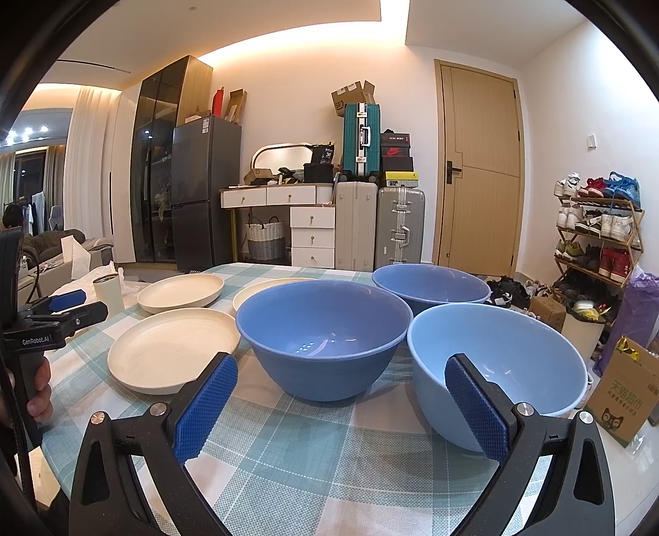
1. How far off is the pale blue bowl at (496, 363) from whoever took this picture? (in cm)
About 25 centimetres from the camera.
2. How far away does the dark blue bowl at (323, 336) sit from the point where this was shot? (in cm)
It's roughly 35 centimetres from the lens.
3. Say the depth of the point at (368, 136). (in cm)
186 centimetres, roughly.
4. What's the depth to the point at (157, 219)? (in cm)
Maybe 240 centimetres.
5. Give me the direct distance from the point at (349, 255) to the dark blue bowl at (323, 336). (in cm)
Looks like 187 centimetres.
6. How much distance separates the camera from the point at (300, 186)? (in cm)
Somewhere near 204 centimetres.
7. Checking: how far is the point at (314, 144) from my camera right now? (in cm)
That's 229 centimetres.
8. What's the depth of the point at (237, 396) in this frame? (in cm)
Roughly 25 centimetres.
